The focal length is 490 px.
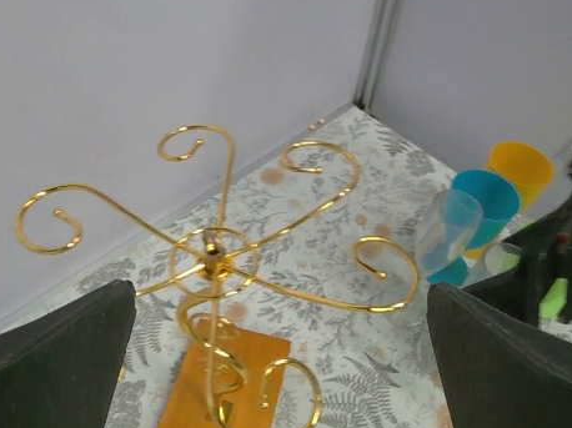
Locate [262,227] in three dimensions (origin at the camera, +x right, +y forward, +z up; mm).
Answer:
(-35, 740, -21)

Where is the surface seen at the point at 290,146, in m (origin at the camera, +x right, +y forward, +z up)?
(0.007, 0.823, 0.113)

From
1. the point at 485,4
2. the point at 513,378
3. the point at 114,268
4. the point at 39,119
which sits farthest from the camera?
the point at 485,4

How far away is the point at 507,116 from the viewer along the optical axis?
0.788 m

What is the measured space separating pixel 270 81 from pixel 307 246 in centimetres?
25.8

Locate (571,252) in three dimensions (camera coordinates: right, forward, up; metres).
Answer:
(0.218, 0.365, -0.030)

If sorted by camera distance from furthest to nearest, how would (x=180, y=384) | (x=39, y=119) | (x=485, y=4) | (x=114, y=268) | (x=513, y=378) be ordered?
(x=485, y=4) > (x=114, y=268) > (x=180, y=384) > (x=39, y=119) > (x=513, y=378)

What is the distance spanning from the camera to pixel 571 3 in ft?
2.107

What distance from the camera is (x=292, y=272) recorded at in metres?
0.691

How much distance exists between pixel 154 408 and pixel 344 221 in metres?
0.383

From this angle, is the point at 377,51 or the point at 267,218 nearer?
the point at 267,218

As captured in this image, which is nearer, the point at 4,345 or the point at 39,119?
the point at 4,345

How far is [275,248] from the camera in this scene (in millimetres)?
715

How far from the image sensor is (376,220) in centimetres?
76.6

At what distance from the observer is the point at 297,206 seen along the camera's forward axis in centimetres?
77.2

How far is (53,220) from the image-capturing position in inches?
23.20

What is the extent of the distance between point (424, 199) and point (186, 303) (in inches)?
21.15

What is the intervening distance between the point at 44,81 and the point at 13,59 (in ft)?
0.124

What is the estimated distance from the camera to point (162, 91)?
0.601m

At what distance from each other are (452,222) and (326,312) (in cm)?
22.5

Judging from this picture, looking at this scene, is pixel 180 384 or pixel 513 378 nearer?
pixel 513 378

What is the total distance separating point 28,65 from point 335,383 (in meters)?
0.480

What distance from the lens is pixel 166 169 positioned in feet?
2.265
